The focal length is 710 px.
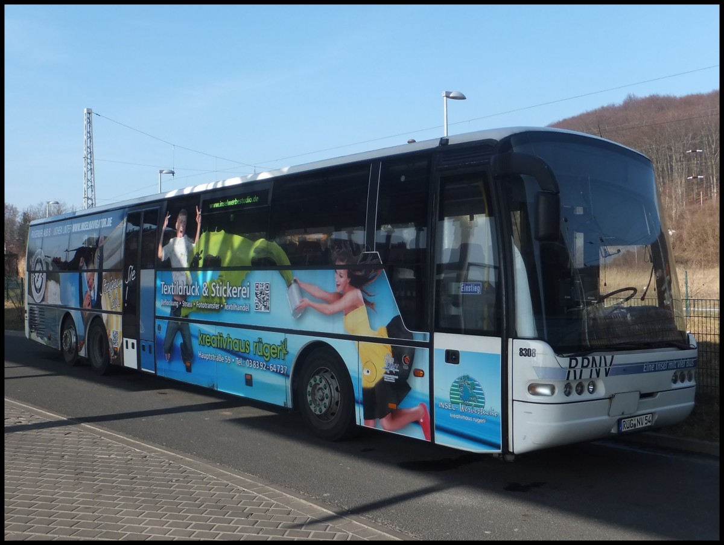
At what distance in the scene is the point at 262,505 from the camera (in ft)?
18.8

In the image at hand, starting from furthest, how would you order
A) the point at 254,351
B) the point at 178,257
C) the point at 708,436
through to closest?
1. the point at 178,257
2. the point at 254,351
3. the point at 708,436

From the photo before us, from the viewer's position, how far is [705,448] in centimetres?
791

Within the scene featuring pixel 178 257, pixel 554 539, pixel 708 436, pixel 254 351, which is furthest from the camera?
pixel 178 257

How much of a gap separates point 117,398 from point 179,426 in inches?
113

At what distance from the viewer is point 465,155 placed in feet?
22.8

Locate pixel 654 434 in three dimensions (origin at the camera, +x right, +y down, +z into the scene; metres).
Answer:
(3.49, 1.93, 8.42)

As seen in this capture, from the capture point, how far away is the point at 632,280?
6.97m

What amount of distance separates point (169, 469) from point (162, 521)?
1612 mm

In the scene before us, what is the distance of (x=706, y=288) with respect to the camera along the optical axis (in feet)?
57.4

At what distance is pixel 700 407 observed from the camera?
9211mm

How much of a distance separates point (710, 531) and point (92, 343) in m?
12.5

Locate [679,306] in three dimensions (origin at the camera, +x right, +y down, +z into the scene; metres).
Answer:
(3.33, 0.35, 7.42)

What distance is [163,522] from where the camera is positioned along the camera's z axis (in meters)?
5.25

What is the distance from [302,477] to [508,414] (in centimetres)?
215

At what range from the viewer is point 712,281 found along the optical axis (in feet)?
57.8

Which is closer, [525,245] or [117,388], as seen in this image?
[525,245]

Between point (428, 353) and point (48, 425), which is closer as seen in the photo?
point (428, 353)

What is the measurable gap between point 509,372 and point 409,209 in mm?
2145

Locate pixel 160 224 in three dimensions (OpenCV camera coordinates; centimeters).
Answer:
(-354, -85, 1241)

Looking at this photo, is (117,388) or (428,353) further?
(117,388)

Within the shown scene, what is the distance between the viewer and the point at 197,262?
36.8ft

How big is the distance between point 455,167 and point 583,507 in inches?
132
